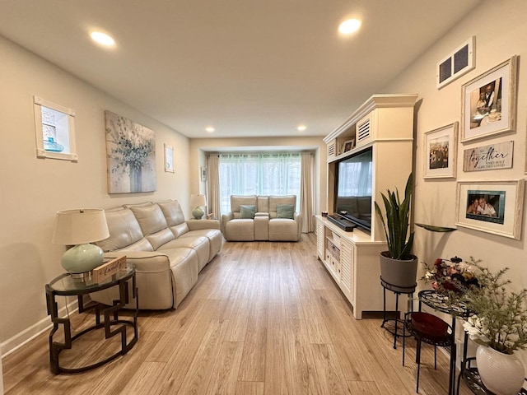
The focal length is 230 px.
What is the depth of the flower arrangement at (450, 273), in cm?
137.4
